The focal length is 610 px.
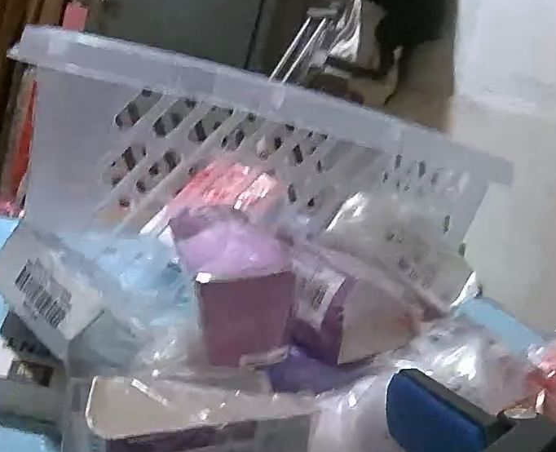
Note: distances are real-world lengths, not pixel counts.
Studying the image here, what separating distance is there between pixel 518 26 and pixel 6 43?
1.939 m

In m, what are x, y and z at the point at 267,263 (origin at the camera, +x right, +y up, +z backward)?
(-0.003, -0.013, -0.212)

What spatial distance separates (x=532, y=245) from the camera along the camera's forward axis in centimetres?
105.8

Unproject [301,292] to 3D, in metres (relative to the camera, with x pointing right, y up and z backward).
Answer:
(0.009, -0.024, -0.221)

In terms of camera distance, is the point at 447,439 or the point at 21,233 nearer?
the point at 447,439

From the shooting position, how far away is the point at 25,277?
213mm

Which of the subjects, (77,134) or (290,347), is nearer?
(290,347)

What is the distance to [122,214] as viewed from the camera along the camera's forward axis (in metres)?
0.275

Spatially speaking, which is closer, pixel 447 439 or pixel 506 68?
pixel 447 439

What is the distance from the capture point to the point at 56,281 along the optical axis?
0.203 m

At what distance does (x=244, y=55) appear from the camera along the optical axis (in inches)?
110.80

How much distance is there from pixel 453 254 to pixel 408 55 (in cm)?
134.9

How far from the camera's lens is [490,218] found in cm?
118.4

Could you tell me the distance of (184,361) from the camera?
202 mm

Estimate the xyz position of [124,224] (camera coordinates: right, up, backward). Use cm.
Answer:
(-7.1, 0.1, -27.7)

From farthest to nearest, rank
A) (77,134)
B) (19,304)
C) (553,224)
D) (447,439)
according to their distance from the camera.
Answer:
(553,224)
(77,134)
(19,304)
(447,439)

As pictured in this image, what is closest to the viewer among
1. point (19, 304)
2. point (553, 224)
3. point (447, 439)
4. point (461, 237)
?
point (447, 439)

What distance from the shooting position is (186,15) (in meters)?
2.645

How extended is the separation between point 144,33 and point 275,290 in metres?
2.616

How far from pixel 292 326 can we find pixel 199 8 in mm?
2669

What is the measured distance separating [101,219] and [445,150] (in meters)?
0.179

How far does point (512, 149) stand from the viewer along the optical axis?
45.13 inches

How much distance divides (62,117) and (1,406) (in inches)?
5.13
